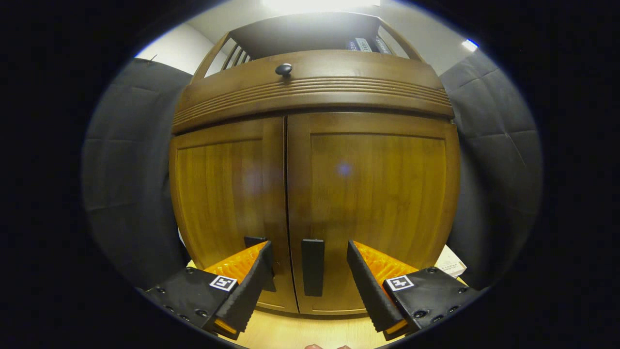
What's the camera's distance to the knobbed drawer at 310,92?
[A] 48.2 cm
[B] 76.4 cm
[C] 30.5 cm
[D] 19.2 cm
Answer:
D
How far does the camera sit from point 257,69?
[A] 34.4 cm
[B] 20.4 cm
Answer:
B
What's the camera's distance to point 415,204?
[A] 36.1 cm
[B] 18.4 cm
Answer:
B
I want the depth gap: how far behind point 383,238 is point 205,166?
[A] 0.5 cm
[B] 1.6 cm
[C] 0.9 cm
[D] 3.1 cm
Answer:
D
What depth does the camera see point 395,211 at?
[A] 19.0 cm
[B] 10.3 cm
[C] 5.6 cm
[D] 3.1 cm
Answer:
A
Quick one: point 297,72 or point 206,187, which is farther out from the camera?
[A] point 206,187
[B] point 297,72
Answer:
A
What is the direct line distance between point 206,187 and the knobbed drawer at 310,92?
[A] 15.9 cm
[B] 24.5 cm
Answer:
B
